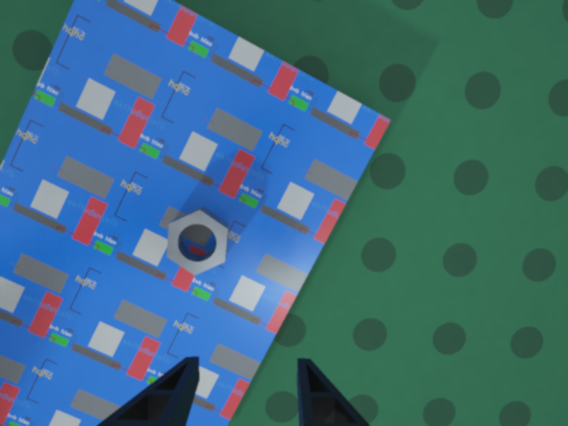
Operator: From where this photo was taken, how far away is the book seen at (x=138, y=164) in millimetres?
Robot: Approx. 216 mm.
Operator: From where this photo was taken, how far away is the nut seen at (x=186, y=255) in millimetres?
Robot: Approx. 214 mm.
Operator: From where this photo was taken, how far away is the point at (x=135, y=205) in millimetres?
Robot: Approx. 218 mm.
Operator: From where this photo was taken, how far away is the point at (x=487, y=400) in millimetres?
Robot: Approx. 266 mm.
